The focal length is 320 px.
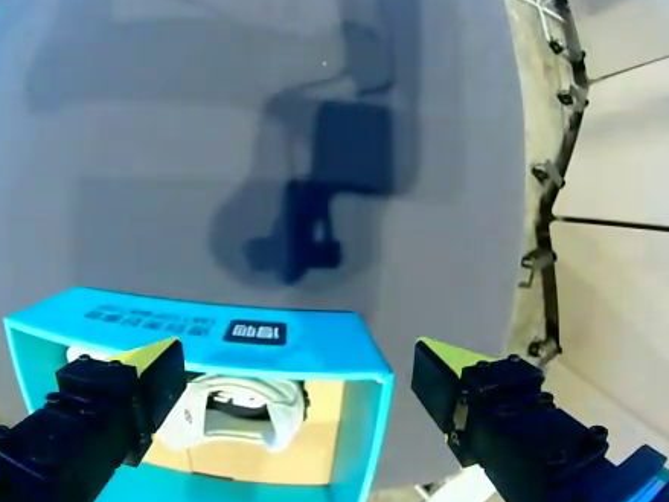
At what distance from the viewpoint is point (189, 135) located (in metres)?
0.319

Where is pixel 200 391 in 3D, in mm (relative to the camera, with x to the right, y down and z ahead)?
(-119, 133, 260)

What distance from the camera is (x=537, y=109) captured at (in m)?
1.181

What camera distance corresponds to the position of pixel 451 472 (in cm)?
44.7

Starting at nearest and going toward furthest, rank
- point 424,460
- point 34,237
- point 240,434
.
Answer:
point 240,434, point 34,237, point 424,460

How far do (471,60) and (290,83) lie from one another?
0.817 feet

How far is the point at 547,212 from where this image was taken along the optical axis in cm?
123.9

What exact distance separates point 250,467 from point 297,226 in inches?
14.13

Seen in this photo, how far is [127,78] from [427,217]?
0.409m

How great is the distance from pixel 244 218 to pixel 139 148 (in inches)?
6.10

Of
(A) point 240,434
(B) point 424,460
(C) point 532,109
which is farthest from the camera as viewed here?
(C) point 532,109

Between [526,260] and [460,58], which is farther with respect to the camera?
[526,260]

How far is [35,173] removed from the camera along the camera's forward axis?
0.290 meters

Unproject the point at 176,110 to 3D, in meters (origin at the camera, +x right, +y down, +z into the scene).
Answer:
(-0.180, -0.160, 0.312)

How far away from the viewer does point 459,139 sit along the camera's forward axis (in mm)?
363

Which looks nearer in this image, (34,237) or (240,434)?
(240,434)

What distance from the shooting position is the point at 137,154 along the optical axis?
0.313 meters

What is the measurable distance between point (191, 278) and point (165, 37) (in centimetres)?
30.4

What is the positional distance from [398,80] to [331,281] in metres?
0.252

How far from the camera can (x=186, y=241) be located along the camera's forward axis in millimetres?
336

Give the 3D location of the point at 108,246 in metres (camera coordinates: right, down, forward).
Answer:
(-0.272, 0.000, 0.323)

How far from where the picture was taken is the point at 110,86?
29.2 centimetres

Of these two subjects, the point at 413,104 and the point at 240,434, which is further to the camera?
the point at 413,104
